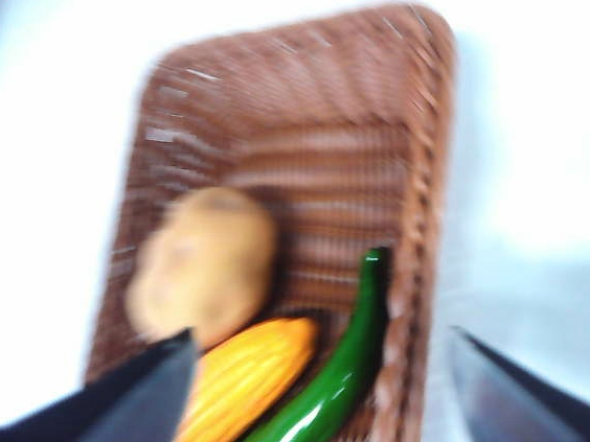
Taken left-right from the claw, the potato is located 56 mm left.
Checking the corn against the basket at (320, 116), the one nearer my gripper is the corn.
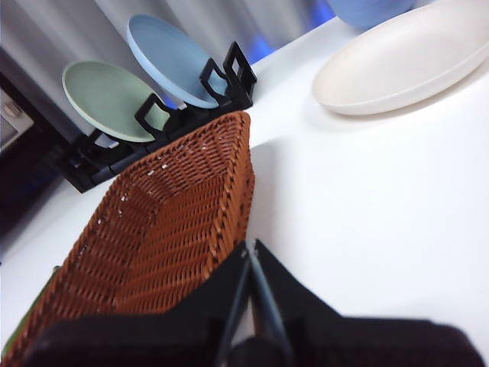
Taken left-right from the claw, the basket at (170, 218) is located 90 mm left.
